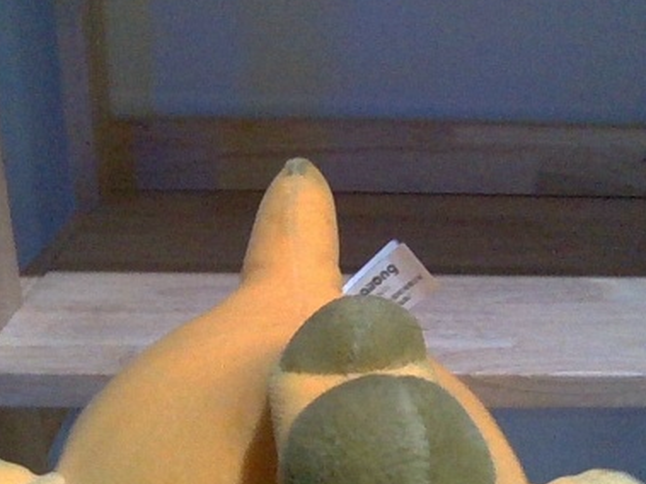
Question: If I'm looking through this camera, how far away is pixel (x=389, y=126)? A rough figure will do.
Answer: about 531 millimetres

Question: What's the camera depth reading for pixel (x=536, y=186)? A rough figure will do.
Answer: about 554 millimetres

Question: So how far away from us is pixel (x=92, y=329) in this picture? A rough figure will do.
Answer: about 295 millimetres

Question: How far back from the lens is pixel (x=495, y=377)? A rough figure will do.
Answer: about 276 millimetres

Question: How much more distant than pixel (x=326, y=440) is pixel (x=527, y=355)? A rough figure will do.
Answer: about 228 millimetres

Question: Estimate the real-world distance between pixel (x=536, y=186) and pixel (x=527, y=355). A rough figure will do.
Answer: about 287 millimetres

